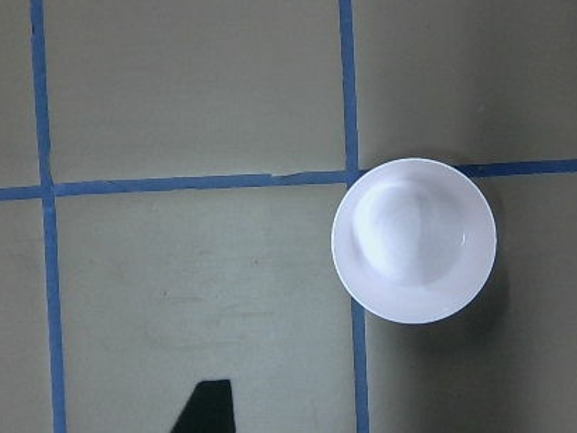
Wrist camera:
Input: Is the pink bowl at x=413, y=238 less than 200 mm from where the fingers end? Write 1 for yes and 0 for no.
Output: 0
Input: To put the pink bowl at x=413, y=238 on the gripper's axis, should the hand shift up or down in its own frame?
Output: down
